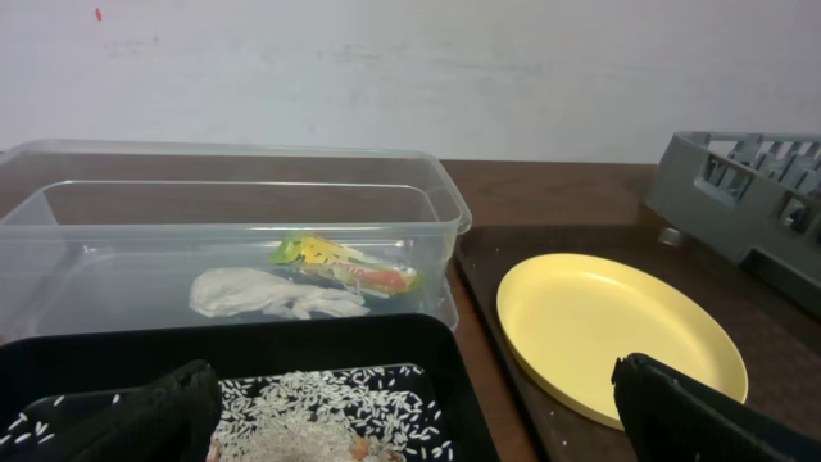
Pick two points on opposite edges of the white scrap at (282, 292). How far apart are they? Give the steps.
True size ≈ 11.0 cm
Edges: (190, 291), (356, 294)
Size in pixels = √((356 - 190)² + (294 - 291)²) = 166 px
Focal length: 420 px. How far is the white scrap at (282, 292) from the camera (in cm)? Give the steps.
Depth = focal length · true size / size in pixels = 420 · 11.0 / 166 = 27.8 cm
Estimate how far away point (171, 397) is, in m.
0.081
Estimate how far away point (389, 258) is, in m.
0.282
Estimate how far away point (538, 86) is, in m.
0.604
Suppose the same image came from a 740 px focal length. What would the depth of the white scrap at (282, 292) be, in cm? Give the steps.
Depth = focal length · true size / size in pixels = 740 · 11.0 / 166 = 49.0 cm
